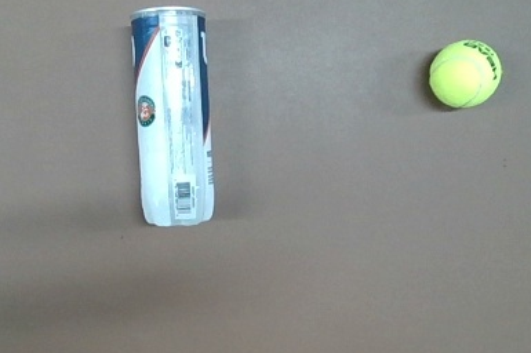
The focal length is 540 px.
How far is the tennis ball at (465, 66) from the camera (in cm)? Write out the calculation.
Actual span ≈ 6.4 cm
Edges: (465, 40), (465, 106)
Span in the image = 106 − 40 = 66 px
Distance from the camera = focal length × actual span ÷ span in the image = 540 × 6.4 ÷ 66 = 52.4 cm
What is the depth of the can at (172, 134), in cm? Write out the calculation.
Actual span ≈ 21.2 cm
Edges: (166, 8), (178, 225)
Span in the image = √((178 − 166)² + (225 − 8)²) = 217 px
Distance from the camera = focal length × actual span ÷ span in the image = 540 × 21.2 ÷ 217 = 52.8 cm
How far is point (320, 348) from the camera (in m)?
0.618
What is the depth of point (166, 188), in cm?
53.5
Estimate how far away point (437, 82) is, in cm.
53.7
